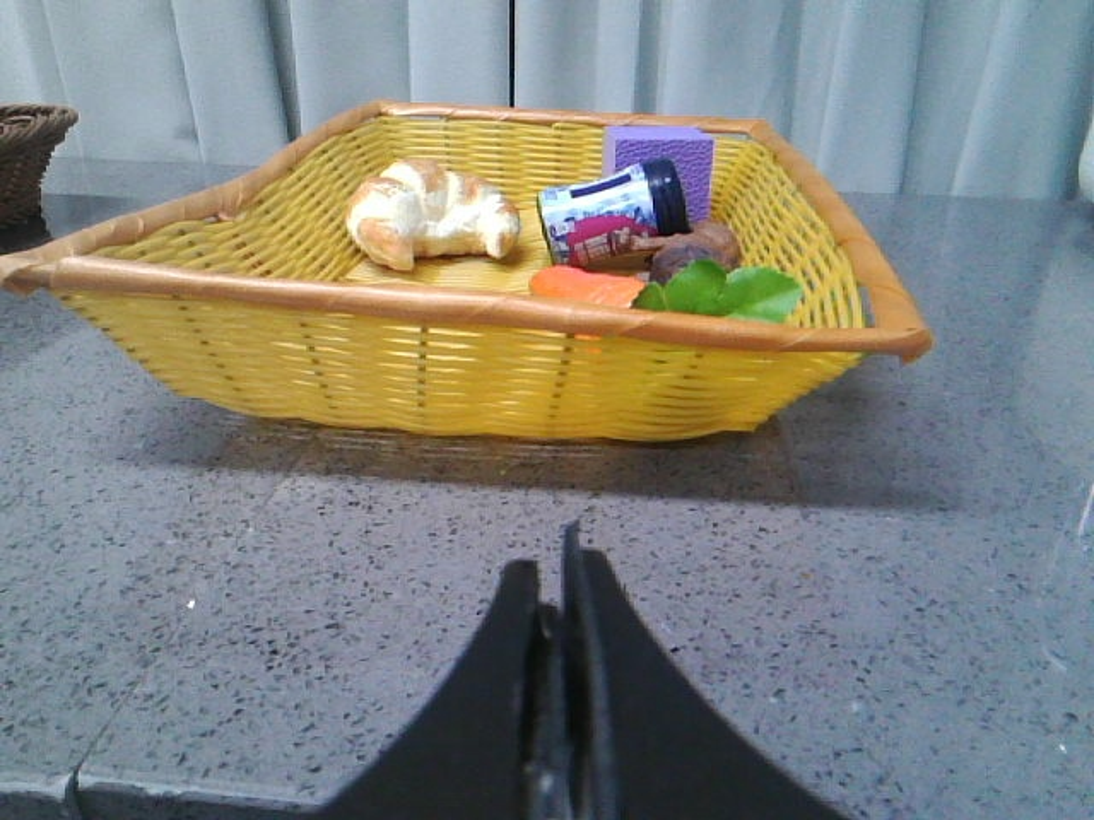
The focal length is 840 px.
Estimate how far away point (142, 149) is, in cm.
76.6
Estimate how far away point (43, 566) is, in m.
0.252
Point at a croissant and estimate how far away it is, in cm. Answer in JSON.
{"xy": [431, 210], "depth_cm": 47.8}
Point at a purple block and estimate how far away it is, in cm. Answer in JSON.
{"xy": [693, 158], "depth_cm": 49.5}
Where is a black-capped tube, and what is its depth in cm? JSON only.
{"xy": [612, 210], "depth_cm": 45.2}
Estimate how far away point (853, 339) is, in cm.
24.3
